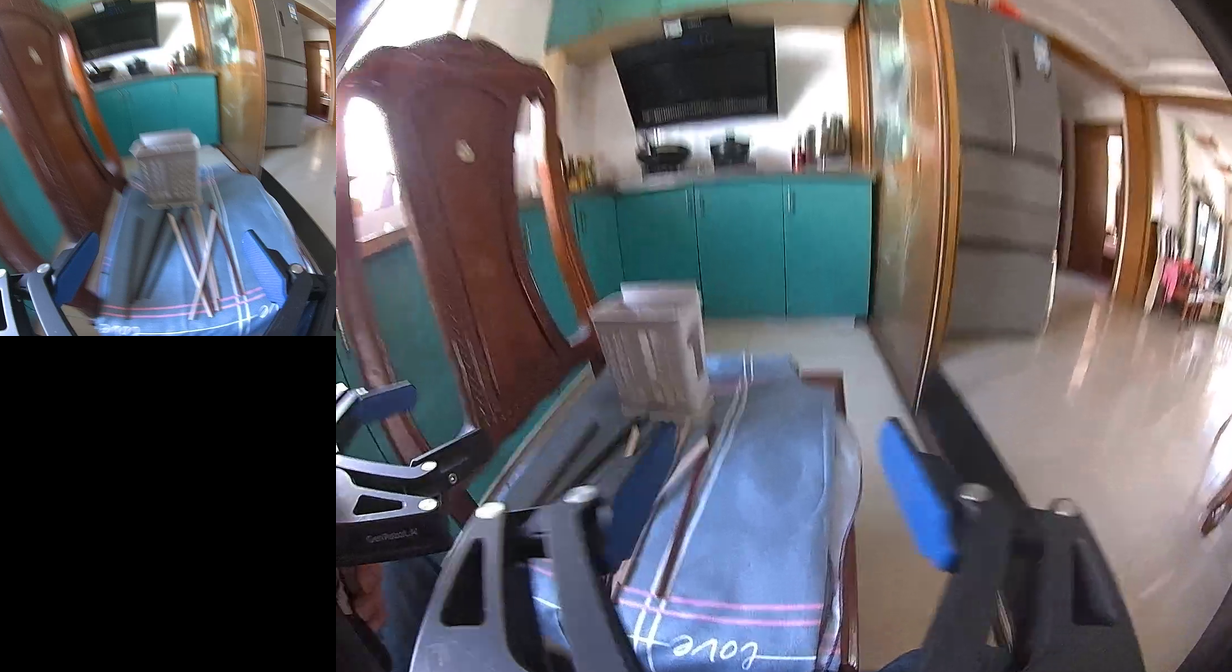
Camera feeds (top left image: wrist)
will need to grip the pale slotted utensil holder at pixel (170,173), how wide is it
About 13.4 centimetres

closest to cam between the blue towel at pixel (166,328) and the chopsticks at pixel (206,256)?
The blue towel

Based on this photo, what's the distance between the pale slotted utensil holder at pixel (170,173) and the blue towel at pixel (166,328)?
About 30.0 centimetres

How far away does the pale slotted utensil holder at pixel (170,173) sit from the point where this was shot?
About 38.1 centimetres

How long is the pale slotted utensil holder at pixel (170,173), measured along its longest visible side?
About 19.0 centimetres

